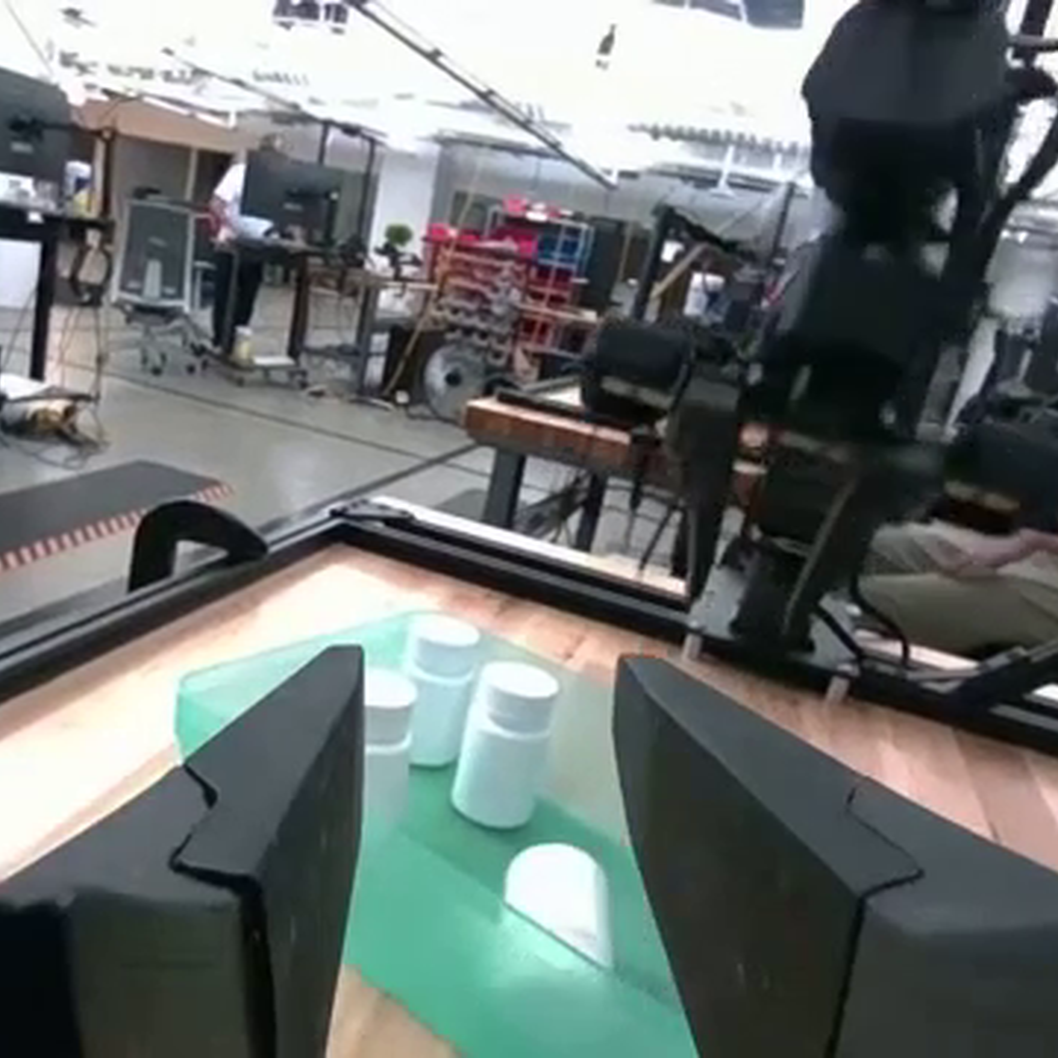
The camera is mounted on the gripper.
In this picture, how far from the camera is the bottle @ (515, 695) in m?
Answer:
Roughly 0.448 m from the viewpoint.
How wide should I open the fingers to get around the bottle @ (515, 695) in m?
Answer:
Around 0.038 m, I'd say.
Work out how long the bottle @ (515, 695) is. [m]
Answer:
Looks like 0.081 m.
